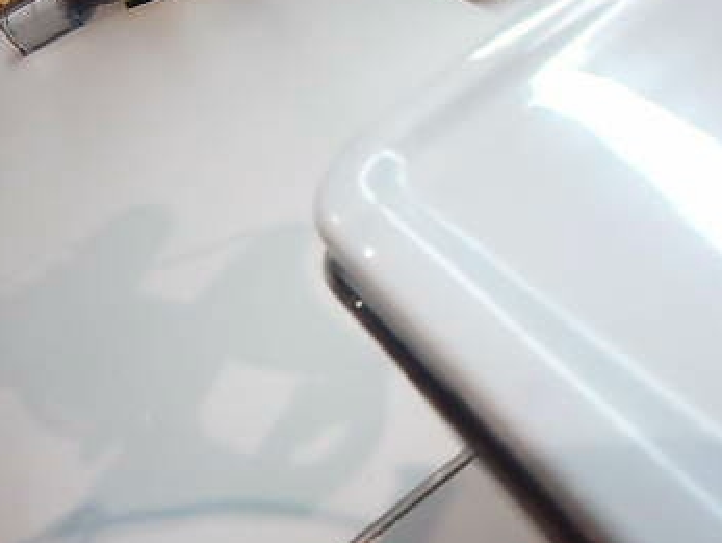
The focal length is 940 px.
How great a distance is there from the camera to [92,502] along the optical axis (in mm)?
383

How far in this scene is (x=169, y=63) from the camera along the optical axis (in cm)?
74.2

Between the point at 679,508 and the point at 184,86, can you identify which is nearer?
the point at 679,508

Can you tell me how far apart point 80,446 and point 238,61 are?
342 mm

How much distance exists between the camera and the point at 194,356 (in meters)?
0.424

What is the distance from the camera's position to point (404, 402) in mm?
336

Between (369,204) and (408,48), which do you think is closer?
(369,204)

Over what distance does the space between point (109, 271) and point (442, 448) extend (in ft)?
0.914

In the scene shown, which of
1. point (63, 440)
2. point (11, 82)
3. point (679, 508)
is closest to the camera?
point (679, 508)

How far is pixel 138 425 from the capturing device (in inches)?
16.00

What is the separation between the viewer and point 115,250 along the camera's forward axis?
54.1 cm

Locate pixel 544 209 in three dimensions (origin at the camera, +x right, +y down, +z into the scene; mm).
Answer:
(21, -7, 107)

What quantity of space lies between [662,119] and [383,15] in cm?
51.9

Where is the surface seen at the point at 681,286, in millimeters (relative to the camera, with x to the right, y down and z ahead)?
(30, 1, 88)

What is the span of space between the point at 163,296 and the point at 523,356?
0.402 m

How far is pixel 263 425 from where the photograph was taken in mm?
365

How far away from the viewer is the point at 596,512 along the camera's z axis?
7.6cm

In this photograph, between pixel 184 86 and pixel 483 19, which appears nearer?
pixel 483 19

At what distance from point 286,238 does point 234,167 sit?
103mm

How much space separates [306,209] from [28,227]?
0.810 ft

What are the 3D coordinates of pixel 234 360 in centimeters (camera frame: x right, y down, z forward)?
(-5.4, 3.8, 40.7)

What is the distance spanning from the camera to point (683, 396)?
7.9cm

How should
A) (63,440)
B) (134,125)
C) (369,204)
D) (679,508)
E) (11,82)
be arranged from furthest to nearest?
(11,82)
(134,125)
(63,440)
(369,204)
(679,508)
